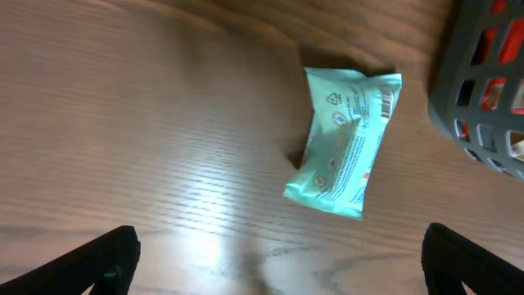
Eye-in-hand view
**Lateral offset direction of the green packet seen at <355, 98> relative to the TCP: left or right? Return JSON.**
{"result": "right"}

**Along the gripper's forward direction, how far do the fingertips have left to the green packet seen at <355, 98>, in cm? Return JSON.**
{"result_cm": 12.1}

